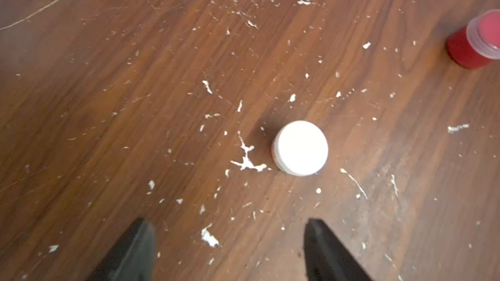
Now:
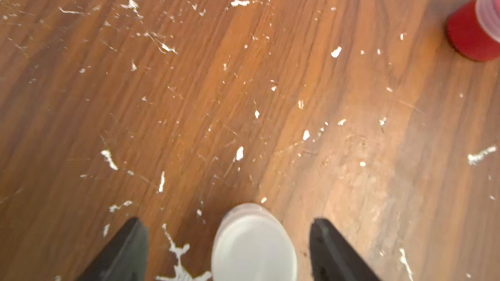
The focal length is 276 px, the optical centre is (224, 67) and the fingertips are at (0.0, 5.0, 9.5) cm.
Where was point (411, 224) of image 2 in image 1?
[401, 160]
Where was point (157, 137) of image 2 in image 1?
[239, 78]
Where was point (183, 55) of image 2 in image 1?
[262, 30]
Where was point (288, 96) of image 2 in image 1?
[329, 68]
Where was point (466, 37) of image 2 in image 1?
[459, 50]
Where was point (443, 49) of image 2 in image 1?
[442, 56]
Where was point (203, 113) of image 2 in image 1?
[271, 69]
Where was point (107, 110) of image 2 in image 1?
[208, 56]
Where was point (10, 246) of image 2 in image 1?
[141, 126]
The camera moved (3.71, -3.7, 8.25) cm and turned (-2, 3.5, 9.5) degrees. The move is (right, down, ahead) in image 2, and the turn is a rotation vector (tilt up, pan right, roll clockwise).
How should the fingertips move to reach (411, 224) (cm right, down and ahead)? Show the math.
Same point in image 1: (401, 160)
Lens distortion: small
With the camera's turn undone = (401, 160) rotated by (2, -3.5, -9.5) degrees = (388, 119)
Shift in y = 119 - 224 = -105 px
Pixels from centre = 119 - 67 = 52 px
Depth = (focal length · move down - pixels from centre · move ahead) / shift = (276 · (-3.7) - 52 · 8.25) / (-105) = (-1021.2 - 429) / (-105) = -1450.2 / (-105) = 13.8 cm
Right of the camera ≈ 9.4 cm
Down from the camera ≈ 7.3 cm
From the fingertips = (right, down, depth) - fingertips = (9.4, 7.3, 13.8) - (0.0, 5.0, 9.5) = (9.4, 2.3, 4.3) cm
Between the fingers? no
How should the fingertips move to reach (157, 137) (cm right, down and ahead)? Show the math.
Same point in image 1: (239, 78)
Lens distortion: small
With the camera's turn undone = (239, 78) rotated by (2, -3.5, -9.5) degrees = (223, 67)
Shift in y = 67 - 137 = -70 px
Pixels from centre = 67 - 67 = 0 px
Depth = (focal length · move down - pixels from centre · move ahead) / shift = (276 · (-3.7) - 0 · 8.25) / (-70) = (-1021.2 - 0) / (-70) = -1021.2 / (-70) = 14.6 cm
Right of the camera ≈ -3.5 cm
Down from the camera ≈ 3.4 cm
From the fingertips = (right, down, depth) - fingertips = (-3.5, 3.4, 14.6) - (0.0, 5.0, 9.5) = (-3.5, -1.6, 5.1) cm
Between the fingers? no
